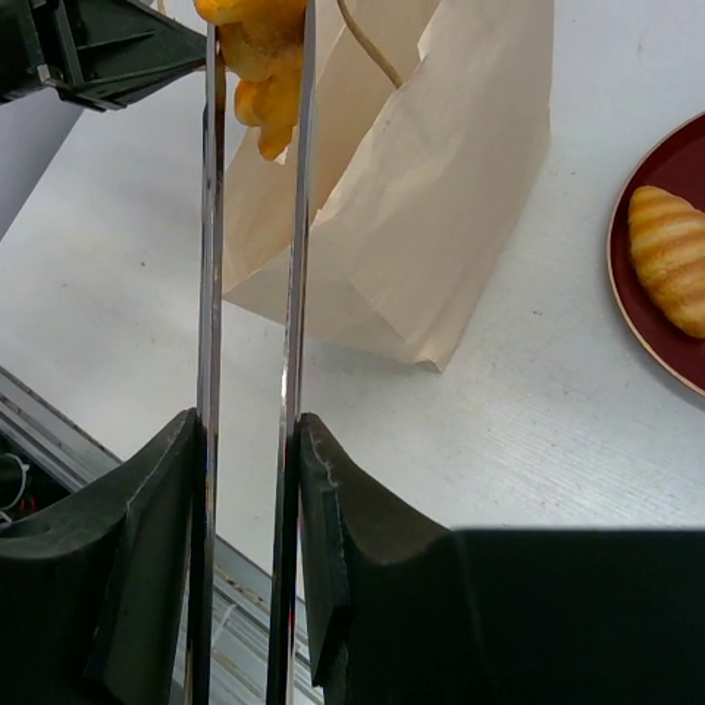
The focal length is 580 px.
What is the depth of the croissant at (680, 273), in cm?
50.0
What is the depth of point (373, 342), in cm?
46.0
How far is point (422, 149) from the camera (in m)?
0.334
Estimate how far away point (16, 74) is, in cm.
36.8
